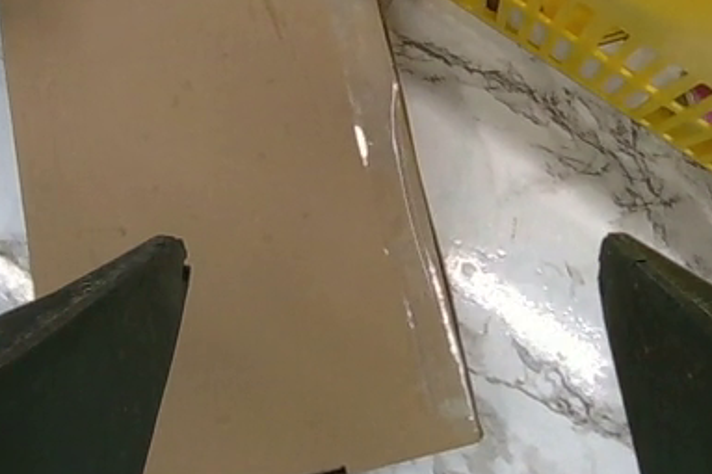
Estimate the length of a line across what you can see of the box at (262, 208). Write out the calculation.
Physical size ≈ 18.0 cm
Opposite edges: (32, 263), (417, 172)
Size in the image = √((417 - 32)² + (263 - 172)²) = 396 px
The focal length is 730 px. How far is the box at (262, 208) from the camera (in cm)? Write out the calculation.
Distance = focal length · physical size / size in the image = 730 · 18.0 / 396 = 33.2 cm
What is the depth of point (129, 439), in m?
0.120
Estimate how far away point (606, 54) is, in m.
0.350
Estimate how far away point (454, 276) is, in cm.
39.9
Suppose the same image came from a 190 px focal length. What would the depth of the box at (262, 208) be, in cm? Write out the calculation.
Distance = focal length · physical size / size in the image = 190 · 18.0 / 396 = 8.6 cm
